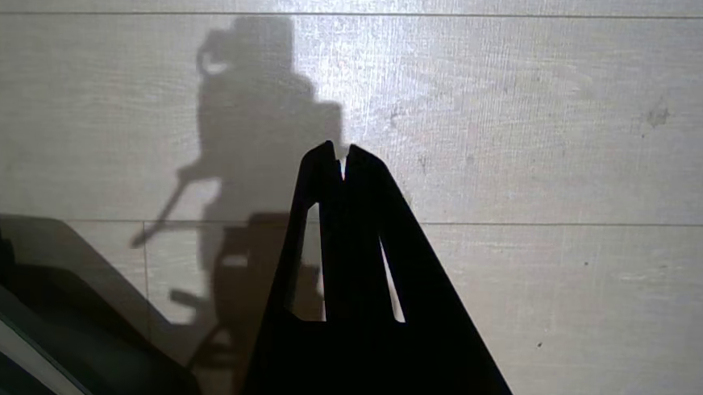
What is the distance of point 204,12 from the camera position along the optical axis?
0.453m

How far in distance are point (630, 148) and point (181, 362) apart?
1.617 feet

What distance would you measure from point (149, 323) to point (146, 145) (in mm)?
185

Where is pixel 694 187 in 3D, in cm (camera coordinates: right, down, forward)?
(32.8, -1.0, 53.1)

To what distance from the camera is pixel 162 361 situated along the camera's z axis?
0.536m

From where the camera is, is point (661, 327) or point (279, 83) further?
point (661, 327)

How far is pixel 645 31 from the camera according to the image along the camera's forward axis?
0.489m

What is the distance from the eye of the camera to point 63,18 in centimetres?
44.2

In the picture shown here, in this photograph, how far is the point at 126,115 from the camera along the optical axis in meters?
0.469

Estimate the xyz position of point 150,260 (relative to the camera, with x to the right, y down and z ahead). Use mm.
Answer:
(-201, 63, 505)

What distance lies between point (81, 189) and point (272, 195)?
186mm

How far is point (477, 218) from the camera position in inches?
20.55

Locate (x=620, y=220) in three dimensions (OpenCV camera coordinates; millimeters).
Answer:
(261, 22, 534)

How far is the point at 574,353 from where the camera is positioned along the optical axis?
568mm

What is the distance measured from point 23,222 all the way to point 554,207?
0.520 metres

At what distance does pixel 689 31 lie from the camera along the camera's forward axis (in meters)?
0.492

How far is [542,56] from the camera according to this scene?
0.488 meters

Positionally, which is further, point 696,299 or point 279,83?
point 696,299

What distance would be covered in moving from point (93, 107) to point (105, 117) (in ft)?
0.046

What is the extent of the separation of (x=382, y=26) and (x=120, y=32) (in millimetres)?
238
